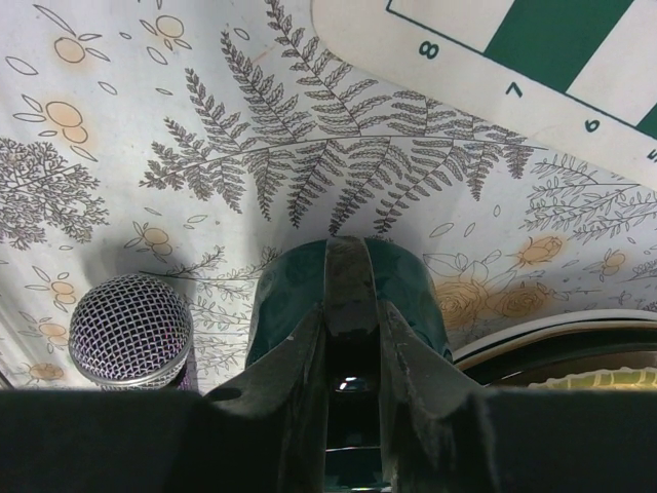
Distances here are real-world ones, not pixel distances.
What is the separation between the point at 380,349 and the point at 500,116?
0.10 m

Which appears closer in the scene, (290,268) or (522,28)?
(522,28)

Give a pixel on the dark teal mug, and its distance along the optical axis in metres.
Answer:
(287, 298), 0.165 metres

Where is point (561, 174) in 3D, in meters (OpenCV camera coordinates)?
(0.100, -0.031, 0.185)

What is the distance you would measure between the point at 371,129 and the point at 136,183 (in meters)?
0.10

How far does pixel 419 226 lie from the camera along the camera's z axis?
0.20 metres

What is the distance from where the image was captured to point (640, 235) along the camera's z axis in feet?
0.69

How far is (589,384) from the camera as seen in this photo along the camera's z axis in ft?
0.64

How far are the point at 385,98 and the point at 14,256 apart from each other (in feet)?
0.58

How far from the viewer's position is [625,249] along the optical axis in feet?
0.71

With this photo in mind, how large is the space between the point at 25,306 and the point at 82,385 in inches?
2.90

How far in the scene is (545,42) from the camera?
0.482ft

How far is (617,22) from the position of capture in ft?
0.47

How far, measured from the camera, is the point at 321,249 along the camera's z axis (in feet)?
0.58

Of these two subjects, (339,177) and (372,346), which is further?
(339,177)

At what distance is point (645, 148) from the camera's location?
17.6 centimetres

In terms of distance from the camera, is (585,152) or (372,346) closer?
(372,346)

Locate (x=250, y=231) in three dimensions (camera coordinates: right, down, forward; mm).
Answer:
(-34, -7, 202)
